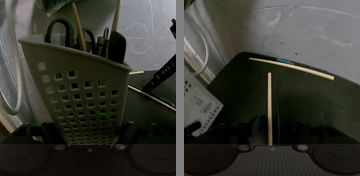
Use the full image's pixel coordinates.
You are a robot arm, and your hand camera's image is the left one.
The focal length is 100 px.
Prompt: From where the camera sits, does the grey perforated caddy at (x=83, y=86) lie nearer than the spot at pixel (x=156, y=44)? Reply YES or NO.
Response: YES

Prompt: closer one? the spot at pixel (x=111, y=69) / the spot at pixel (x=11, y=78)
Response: The spot at pixel (x=111, y=69)

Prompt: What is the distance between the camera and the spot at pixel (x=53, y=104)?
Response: ~0.083 m

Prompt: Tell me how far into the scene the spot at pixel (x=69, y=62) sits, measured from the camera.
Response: ~0.066 m

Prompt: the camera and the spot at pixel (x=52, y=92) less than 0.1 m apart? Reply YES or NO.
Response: YES

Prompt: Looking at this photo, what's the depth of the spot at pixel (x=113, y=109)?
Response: ~0.085 m

